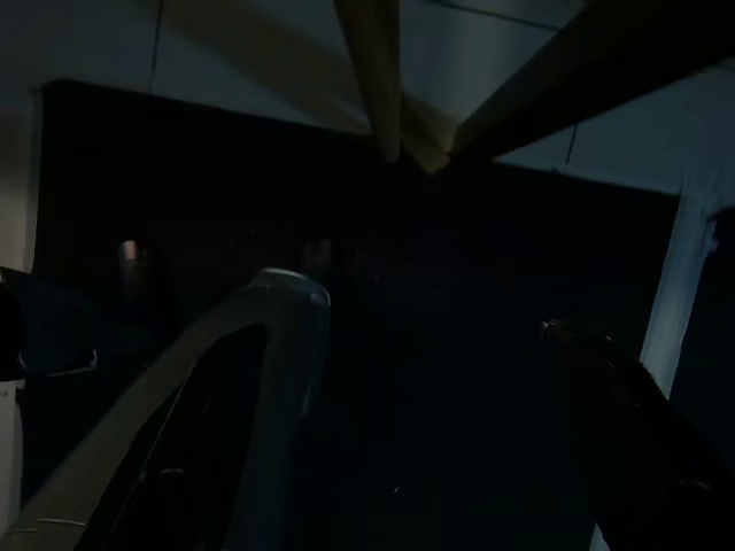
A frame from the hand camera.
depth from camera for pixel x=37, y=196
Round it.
62 centimeters
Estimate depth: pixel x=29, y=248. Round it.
63 centimeters
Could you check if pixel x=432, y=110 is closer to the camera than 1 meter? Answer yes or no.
yes
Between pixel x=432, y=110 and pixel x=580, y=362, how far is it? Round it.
57 centimeters
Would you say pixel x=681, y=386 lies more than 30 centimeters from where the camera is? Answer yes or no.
yes
